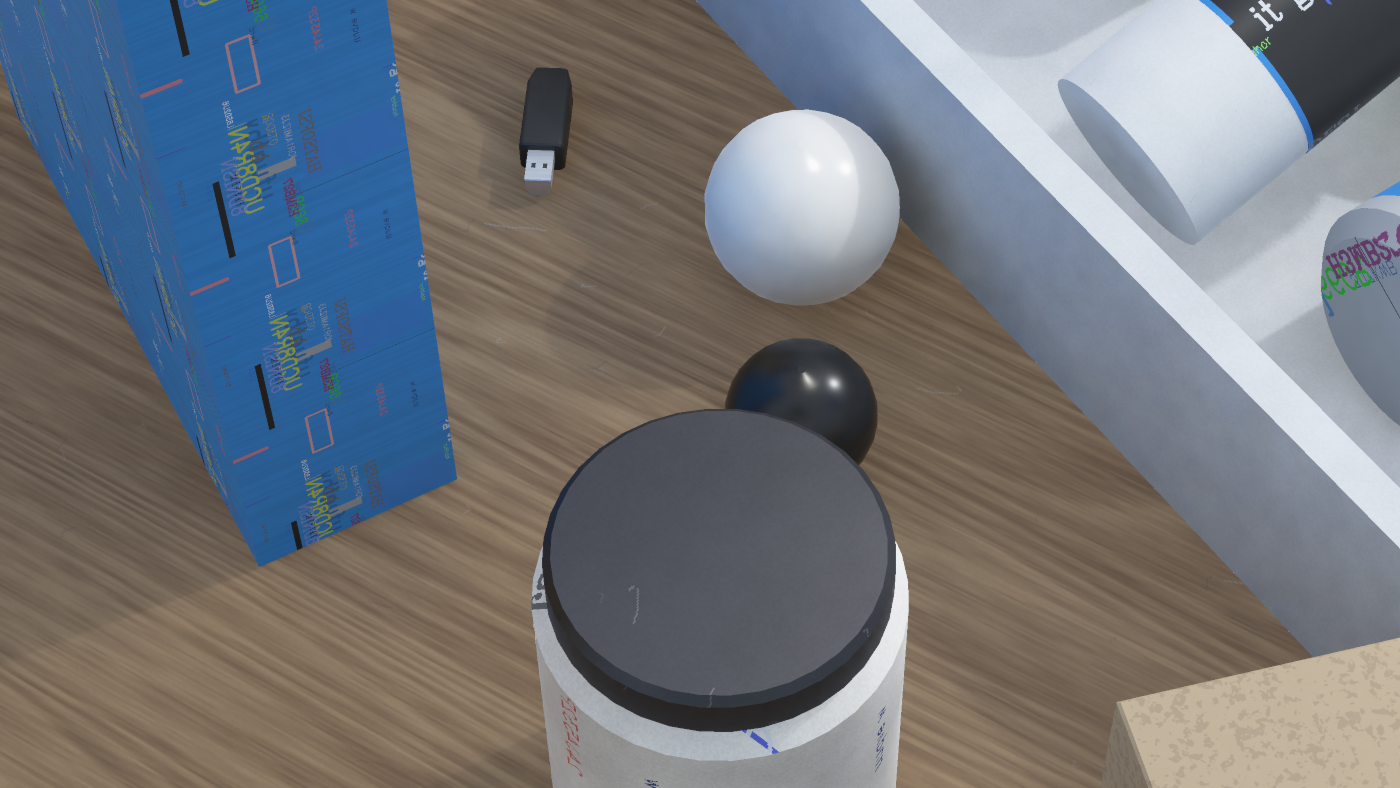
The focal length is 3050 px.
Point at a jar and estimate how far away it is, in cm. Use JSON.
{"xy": [721, 612], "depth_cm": 69.2}
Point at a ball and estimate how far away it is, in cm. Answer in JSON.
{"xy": [802, 207], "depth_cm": 85.6}
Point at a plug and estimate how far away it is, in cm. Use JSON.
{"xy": [545, 127], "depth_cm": 92.5}
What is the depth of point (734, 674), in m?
0.682
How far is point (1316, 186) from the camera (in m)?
0.918
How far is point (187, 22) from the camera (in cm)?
67.7
